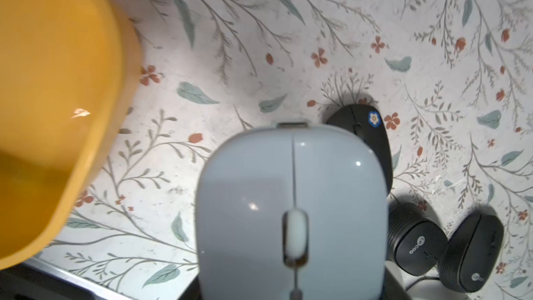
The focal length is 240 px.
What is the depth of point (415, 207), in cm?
24.7
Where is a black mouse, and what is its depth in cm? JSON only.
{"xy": [469, 258], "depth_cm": 26.9}
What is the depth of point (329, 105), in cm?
21.2
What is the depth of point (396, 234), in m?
0.23
